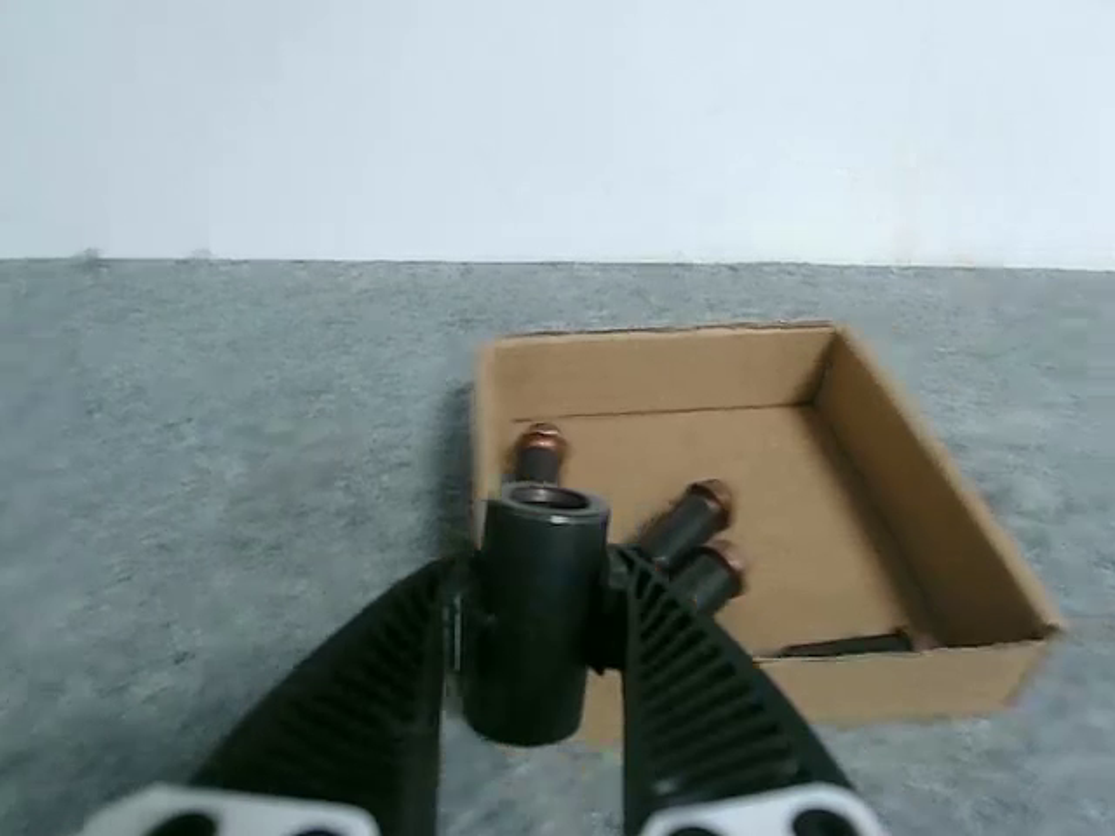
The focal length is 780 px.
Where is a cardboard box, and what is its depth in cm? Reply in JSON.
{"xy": [864, 535], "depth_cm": 28.1}
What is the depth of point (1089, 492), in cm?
30.7
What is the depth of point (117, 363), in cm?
36.2
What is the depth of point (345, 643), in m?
0.099
